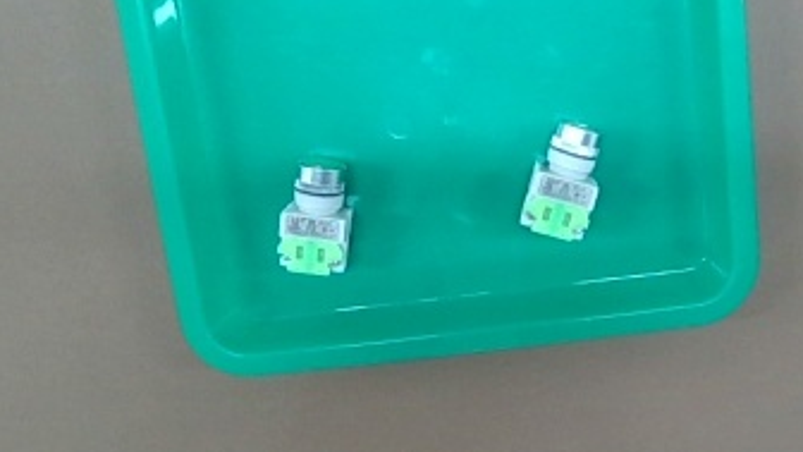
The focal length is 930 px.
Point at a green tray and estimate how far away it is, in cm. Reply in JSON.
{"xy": [402, 27], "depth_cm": 52.0}
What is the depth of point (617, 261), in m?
0.56
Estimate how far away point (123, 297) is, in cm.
54.9
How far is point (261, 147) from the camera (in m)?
0.53
